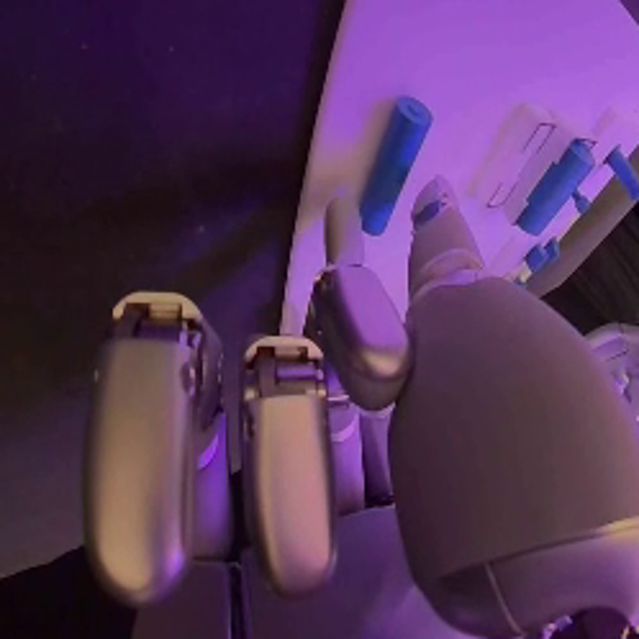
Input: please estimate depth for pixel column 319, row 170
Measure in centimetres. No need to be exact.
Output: 13 centimetres
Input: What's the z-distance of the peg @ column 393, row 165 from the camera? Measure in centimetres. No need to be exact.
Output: 12 centimetres
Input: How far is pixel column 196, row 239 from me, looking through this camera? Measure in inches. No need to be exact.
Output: 5 inches
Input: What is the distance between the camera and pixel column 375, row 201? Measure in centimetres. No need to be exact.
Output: 13 centimetres
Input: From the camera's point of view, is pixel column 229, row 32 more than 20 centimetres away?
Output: no
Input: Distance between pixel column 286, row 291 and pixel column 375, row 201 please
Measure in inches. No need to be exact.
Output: 3 inches
